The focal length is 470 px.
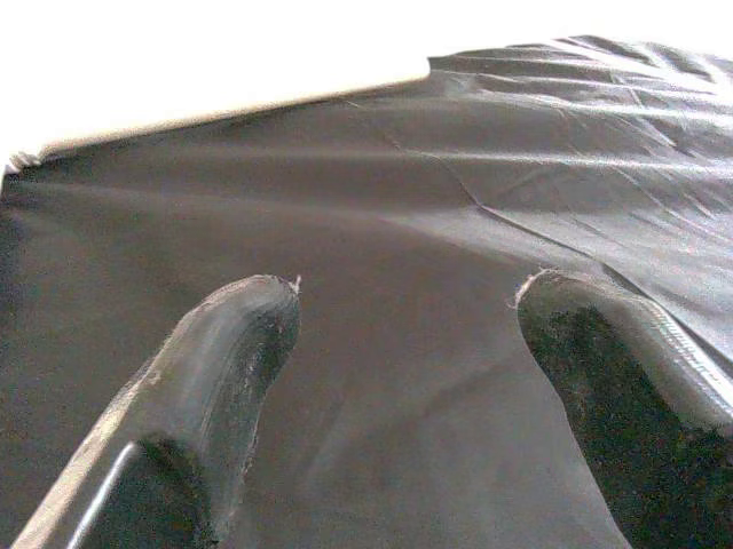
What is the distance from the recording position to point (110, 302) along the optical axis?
0.844 feet

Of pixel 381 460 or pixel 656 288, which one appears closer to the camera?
pixel 381 460

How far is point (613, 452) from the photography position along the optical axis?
71mm

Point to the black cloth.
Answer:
(458, 150)

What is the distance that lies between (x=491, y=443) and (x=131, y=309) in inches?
7.80

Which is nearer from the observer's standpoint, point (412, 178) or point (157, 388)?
point (157, 388)

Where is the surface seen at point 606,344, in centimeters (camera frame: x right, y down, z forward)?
(3.6, 1.1, 7.1)

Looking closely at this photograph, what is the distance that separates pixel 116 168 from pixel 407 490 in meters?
0.326

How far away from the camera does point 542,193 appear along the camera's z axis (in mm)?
347

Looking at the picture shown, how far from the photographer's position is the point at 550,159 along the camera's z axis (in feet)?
1.243

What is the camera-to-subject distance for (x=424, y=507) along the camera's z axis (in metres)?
0.175

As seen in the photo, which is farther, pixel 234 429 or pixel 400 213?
pixel 400 213

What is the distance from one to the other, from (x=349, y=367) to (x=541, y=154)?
267mm

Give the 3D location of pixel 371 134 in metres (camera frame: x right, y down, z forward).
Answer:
(0.000, -0.124, 0.414)

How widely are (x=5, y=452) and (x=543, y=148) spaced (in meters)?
0.406

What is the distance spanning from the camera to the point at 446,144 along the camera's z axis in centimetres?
39.9

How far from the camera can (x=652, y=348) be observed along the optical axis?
0.065 m

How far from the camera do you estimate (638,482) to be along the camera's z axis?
0.217 feet
